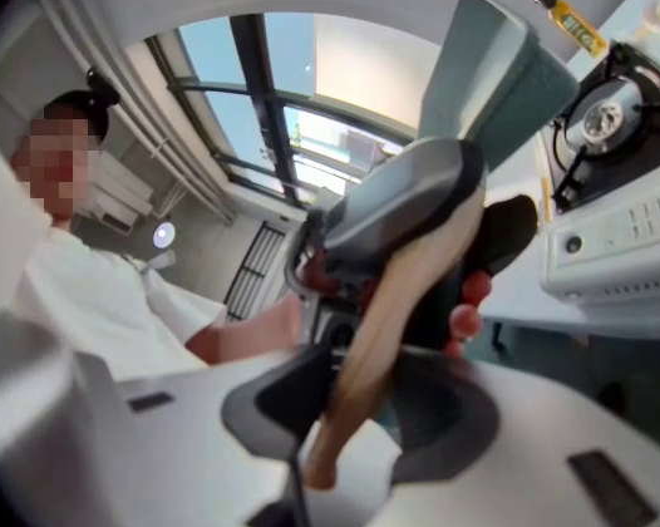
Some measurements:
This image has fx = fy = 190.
1. Which has the larger distance to the camera, the surface at [266, 180] or the surface at [260, 265]?
the surface at [260, 265]
2. distance camera the surface at [339, 172]
Measure in centimetres. A rough figure will do. Don't use digits.
two hundred fifty-six centimetres
3. Need depth of the surface at [234, 181] from the camera. Measure in centimetres. A rough figure will do. Don't use digits.
four hundred sixty-one centimetres
4. Out of the surface at [303, 212] and the surface at [370, 157], which one is the farther away?
the surface at [303, 212]
5. Camera-to-surface at [222, 167] range? Measure in centimetres. A rough figure will do. Don't use digits.
four hundred twenty-two centimetres
